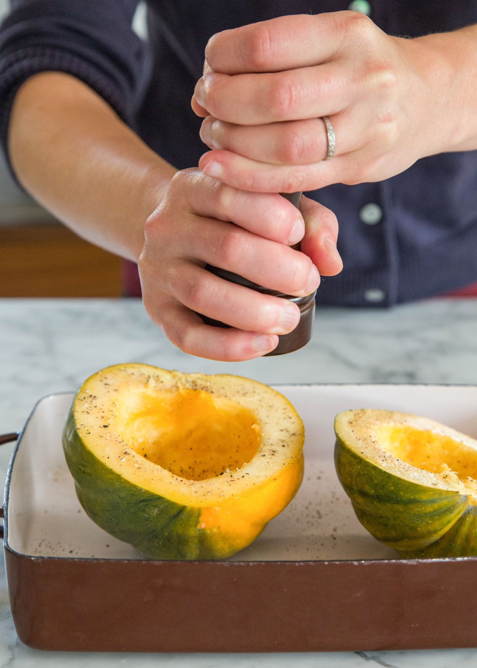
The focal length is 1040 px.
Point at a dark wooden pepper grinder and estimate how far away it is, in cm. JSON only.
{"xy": [301, 302], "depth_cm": 53.2}
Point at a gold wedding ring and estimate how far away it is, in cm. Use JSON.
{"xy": [330, 138], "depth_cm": 48.3}
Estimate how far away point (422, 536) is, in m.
0.522
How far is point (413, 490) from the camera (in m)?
0.515
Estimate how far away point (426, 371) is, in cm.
79.4
